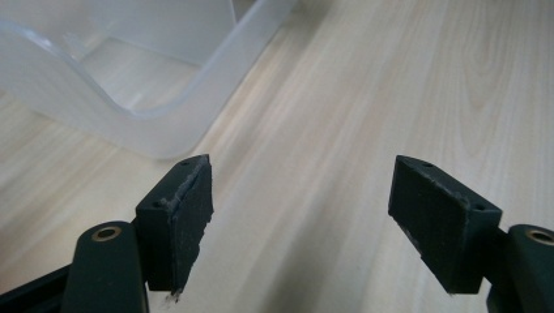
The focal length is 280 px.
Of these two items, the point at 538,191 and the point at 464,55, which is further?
the point at 464,55

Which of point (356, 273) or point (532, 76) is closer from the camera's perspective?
point (356, 273)

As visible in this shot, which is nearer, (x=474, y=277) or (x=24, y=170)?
(x=474, y=277)

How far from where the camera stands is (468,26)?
9.64 inches

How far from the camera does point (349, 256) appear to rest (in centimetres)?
14.4

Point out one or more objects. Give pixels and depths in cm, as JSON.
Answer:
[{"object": "box", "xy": [140, 69], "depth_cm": 21.2}]

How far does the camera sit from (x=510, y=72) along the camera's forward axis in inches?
8.44

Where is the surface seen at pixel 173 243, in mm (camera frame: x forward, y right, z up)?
(64, -24, -20)

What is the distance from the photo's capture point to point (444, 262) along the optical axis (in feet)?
0.247

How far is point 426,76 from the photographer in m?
0.212

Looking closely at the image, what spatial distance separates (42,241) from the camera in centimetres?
14.7

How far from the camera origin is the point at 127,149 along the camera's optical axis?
17.5 cm

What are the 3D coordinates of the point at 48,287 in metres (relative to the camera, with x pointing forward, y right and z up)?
(0.055, -0.045, -0.026)

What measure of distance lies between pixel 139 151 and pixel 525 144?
0.241 meters

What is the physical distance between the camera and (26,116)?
0.190 meters

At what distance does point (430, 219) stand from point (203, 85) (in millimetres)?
117

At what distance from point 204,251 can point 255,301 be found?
0.117ft
